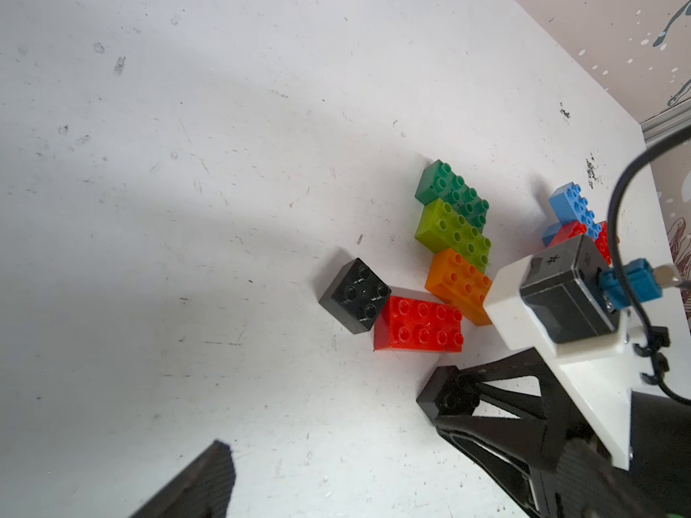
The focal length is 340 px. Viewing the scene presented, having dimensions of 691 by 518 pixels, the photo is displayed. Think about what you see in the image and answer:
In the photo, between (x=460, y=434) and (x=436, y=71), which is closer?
(x=460, y=434)

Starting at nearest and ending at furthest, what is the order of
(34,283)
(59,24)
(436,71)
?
1. (34,283)
2. (59,24)
3. (436,71)

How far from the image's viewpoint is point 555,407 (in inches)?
6.35

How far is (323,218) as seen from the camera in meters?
0.232

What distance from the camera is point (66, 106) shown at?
18.4 centimetres

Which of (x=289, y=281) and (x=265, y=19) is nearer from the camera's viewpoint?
(x=289, y=281)

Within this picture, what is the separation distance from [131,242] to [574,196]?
378 mm

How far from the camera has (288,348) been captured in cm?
20.0

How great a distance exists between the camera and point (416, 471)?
216mm

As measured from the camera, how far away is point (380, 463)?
208mm

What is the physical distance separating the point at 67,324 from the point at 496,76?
44.6cm

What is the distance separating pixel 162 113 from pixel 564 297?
0.219 meters

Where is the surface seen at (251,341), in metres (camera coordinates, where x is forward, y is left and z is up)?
(0.193, 0.049, -0.042)

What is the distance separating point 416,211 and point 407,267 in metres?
0.048

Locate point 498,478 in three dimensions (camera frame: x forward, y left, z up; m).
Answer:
(0.190, -0.092, -0.123)

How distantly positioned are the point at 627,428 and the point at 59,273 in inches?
10.06

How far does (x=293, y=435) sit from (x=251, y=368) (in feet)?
0.135

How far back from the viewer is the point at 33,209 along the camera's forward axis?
0.168 meters

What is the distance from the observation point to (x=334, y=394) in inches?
8.09

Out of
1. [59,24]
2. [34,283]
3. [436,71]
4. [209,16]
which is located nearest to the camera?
[34,283]

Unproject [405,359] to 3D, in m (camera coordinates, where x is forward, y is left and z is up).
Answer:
(0.234, -0.043, -0.066)

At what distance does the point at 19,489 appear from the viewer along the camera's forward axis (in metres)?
0.144

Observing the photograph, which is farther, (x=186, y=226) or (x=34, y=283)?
(x=186, y=226)
